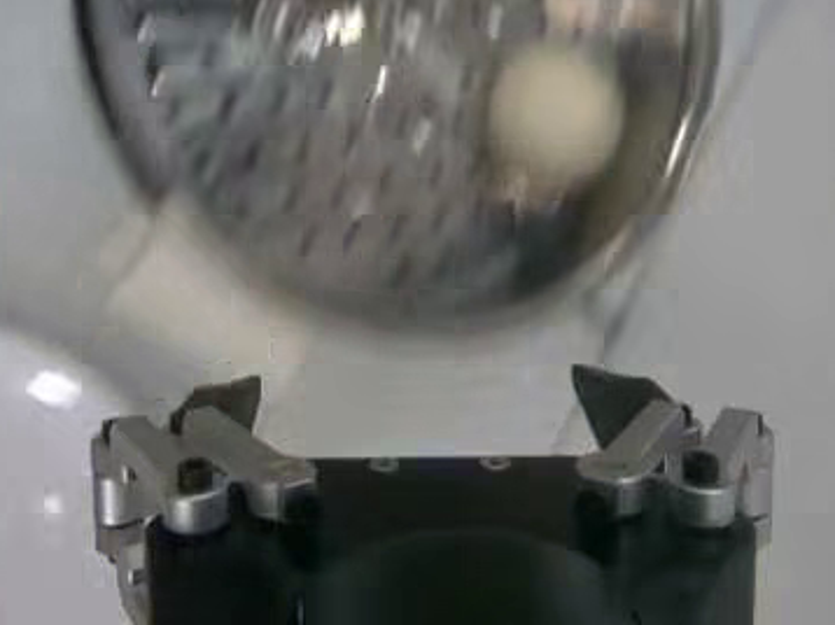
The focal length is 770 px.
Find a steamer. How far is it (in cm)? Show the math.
Position in the image: (194, 94)
Edges: (85, 47), (717, 47)
Size in the image = 717 - 85 = 632 px
Physical size ≈ 30.2 cm
Depth = focal length × physical size / size in the image = 770 × 30.2 / 632 = 36.8 cm
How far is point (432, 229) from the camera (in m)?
0.40
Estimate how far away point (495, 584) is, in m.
0.13
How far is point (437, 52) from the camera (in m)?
0.39
